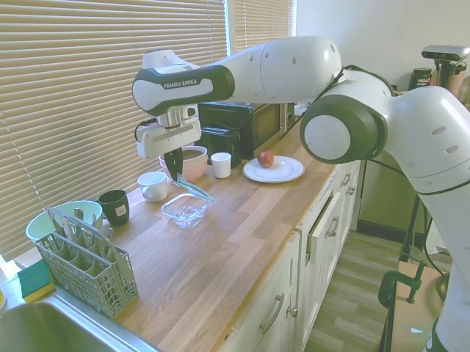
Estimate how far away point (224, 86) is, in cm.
51.2
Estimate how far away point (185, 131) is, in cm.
81.9
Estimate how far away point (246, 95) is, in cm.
52.7
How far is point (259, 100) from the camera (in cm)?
54.0
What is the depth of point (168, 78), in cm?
56.1
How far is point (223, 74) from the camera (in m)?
0.505
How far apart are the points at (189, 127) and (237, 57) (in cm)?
35.2
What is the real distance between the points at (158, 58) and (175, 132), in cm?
19.5
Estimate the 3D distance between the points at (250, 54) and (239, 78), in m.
0.045
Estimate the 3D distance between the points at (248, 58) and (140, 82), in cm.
23.5
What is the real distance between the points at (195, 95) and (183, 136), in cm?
28.4
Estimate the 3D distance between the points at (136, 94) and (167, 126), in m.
0.162
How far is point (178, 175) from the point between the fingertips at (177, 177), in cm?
1.5
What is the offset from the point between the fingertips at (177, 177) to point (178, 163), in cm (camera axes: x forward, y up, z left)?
-2.5, 3.8, -0.7
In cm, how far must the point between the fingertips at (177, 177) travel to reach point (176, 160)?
5.4
